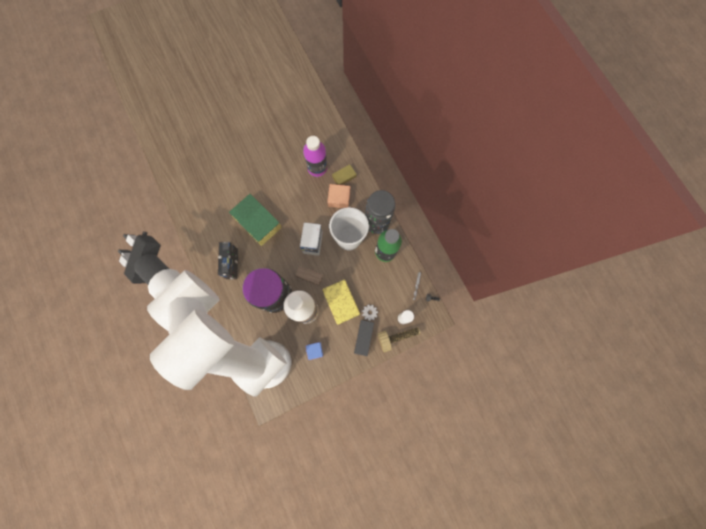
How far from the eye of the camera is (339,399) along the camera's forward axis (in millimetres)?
1527

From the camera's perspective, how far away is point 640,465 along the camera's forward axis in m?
1.488

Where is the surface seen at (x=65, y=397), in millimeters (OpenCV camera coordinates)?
(-1188, 549, 1517)

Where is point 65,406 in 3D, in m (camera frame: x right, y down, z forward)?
(-1.182, 0.583, 1.510)

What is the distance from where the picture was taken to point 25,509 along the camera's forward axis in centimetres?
143.1

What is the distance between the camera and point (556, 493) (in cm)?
146.3

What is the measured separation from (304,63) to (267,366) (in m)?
0.852

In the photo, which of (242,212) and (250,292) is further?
(242,212)

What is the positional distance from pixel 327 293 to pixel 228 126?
0.548 meters

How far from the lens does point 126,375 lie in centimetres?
153.8

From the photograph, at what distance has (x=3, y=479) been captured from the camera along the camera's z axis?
1451 millimetres

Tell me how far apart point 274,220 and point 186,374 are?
477 mm

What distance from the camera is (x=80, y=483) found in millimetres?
1451

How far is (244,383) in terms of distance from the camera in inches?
28.91

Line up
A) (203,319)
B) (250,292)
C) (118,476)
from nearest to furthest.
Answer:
(203,319) < (250,292) < (118,476)

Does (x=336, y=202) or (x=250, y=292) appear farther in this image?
(x=336, y=202)

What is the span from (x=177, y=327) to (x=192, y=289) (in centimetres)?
10.2
